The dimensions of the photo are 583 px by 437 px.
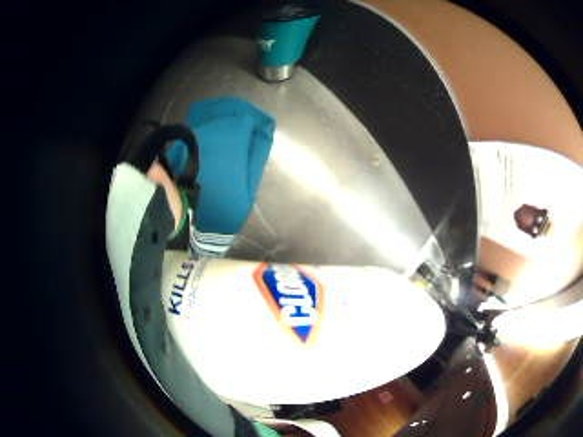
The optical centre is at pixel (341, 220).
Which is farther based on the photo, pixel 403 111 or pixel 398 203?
pixel 398 203

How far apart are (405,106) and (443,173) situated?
16.0 cm

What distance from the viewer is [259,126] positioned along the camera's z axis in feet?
0.621

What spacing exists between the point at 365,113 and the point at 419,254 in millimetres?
499

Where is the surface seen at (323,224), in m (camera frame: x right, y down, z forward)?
(-0.040, 0.010, 0.321)

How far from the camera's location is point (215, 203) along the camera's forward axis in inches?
7.15

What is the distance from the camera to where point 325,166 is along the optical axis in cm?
28.5

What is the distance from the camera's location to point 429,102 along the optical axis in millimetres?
147

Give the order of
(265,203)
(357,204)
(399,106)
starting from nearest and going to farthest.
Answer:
(399,106), (265,203), (357,204)

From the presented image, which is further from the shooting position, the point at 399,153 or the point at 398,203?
the point at 398,203

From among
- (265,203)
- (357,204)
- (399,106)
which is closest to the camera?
(399,106)

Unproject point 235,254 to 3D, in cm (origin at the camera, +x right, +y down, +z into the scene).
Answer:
(-22.7, 7.2, 26.3)

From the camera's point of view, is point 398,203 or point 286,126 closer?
point 286,126

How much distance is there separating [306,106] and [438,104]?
232mm

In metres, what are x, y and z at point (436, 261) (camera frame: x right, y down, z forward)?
(0.439, 0.191, 0.588)

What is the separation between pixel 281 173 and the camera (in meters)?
0.257

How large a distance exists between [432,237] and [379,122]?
1.548 ft

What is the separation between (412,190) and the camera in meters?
0.376

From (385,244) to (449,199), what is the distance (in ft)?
0.707

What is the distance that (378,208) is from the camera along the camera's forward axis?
0.364 meters

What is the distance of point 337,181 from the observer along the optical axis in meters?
0.304

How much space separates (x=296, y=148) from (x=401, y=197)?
11.51 inches

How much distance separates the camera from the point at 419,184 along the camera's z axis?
339 mm
